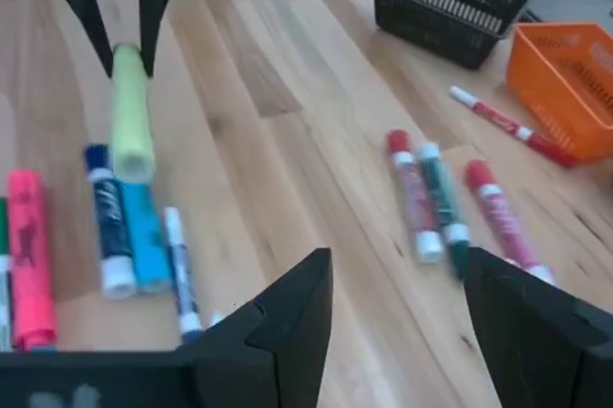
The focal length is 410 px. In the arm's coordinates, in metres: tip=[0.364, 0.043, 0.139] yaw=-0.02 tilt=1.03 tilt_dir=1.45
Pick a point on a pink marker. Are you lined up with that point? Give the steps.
Pink marker: pixel (33, 303)
Spot straight below the gripper: (332, 391)
Error right in the picture ≈ -0.166 m
Error up in the picture ≈ 0.035 m
Picture right, in the arm's axes = (cos(yaw), sin(yaw)) = (cos(-0.02), sin(-0.02)) = (1.000, -0.020)
Picture up, in the arm's axes = (-sin(yaw), cos(yaw)) = (0.020, 1.000)
Move = error right × picture right + error up × picture up = -0.166 × (1.000, -0.020) + 0.035 × (0.020, 1.000) = (-0.165, 0.038) m
Target = tip + move = (0.364, 0.043) + (-0.165, 0.038) = (0.199, 0.081) m
Distance to move = √((-0.165)² + 0.038²) = 0.169 m
Lined up (within 0.02 m)? 0.169 ≥ 0.02, so no
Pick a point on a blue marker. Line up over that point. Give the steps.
Blue marker: pixel (151, 270)
Spot straight below the gripper: (332, 391)
Error right in the picture ≈ -0.111 m
Error up in the picture ≈ 0.059 m
Picture right, in the arm's axes = (cos(yaw), sin(yaw)) = (cos(-0.02), sin(-0.02)) = (1.000, -0.020)
Picture up, in the arm's axes = (-sin(yaw), cos(yaw)) = (0.020, 1.000)
Move = error right × picture right + error up × picture up = -0.111 × (1.000, -0.020) + 0.059 × (0.020, 1.000) = (-0.110, 0.061) m
Target = tip + move = (0.364, 0.043) + (-0.110, 0.061) = (0.254, 0.104) m
Distance to move = √((-0.110)² + 0.061²) = 0.126 m
Lined up to begin with (within 0.02 m)? 0.126 ≥ 0.02, so no
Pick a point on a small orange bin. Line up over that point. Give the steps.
Small orange bin: pixel (595, 92)
Spot straight below the gripper: (332, 391)
Error right in the picture ≈ 0.274 m
Error up in the picture ≈ 0.305 m
Picture right, in the arm's axes = (cos(yaw), sin(yaw)) = (cos(-0.02), sin(-0.02)) = (1.000, -0.020)
Picture up, in the arm's axes = (-sin(yaw), cos(yaw)) = (0.020, 1.000)
Move = error right × picture right + error up × picture up = 0.274 × (1.000, -0.020) + 0.305 × (0.020, 1.000) = (0.280, 0.300) m
Target = tip + move = (0.364, 0.043) + (0.280, 0.300) = (0.644, 0.343) m
Distance to move = √(0.280² + 0.300²) = 0.410 m
Lined up to begin with (within 0.02 m)? 0.410 ≥ 0.02, so no
